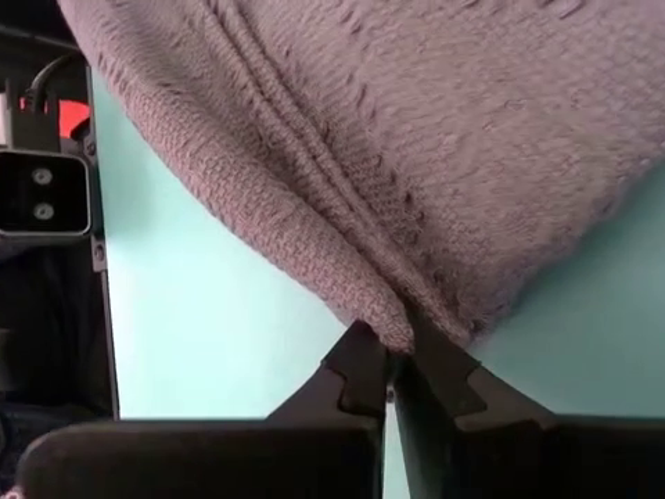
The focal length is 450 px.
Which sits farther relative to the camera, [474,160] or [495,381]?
[474,160]

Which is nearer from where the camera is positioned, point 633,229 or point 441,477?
point 441,477

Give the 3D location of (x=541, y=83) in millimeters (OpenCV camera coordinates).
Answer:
(45, -36, 96)

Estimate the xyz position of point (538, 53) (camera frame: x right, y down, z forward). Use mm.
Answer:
(45, -43, 97)

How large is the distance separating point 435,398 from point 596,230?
0.063 metres

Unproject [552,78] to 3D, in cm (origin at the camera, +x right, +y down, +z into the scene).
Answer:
(4.7, -3.7, 9.5)

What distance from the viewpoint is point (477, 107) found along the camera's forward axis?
104mm

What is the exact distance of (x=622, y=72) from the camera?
87mm

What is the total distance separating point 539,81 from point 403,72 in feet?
0.111

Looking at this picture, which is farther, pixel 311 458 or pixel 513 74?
pixel 513 74

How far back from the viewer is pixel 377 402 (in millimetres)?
63

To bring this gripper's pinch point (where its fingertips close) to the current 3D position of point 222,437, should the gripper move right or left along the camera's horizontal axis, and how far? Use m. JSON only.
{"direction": "left", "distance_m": 0.021}

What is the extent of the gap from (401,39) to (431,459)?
0.099 metres

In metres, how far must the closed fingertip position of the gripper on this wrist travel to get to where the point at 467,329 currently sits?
0.021

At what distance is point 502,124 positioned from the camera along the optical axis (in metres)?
0.101

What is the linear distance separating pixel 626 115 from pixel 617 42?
1.5 centimetres

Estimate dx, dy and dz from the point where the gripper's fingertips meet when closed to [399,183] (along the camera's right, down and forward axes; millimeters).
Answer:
(5, -36, 9)

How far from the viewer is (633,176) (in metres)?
0.089

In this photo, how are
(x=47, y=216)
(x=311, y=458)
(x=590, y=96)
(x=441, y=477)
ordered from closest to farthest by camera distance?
(x=311, y=458)
(x=441, y=477)
(x=590, y=96)
(x=47, y=216)

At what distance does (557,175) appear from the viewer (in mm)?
95

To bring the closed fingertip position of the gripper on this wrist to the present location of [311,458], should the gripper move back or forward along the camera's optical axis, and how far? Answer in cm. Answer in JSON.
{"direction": "back", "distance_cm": 7.5}

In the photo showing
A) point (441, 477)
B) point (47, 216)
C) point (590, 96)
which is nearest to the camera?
point (441, 477)

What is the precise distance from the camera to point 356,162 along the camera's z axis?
12.6 cm

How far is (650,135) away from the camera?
0.282ft

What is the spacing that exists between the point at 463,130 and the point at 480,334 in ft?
0.168

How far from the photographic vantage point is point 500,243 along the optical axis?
0.103 meters

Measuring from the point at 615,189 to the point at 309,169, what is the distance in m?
0.077
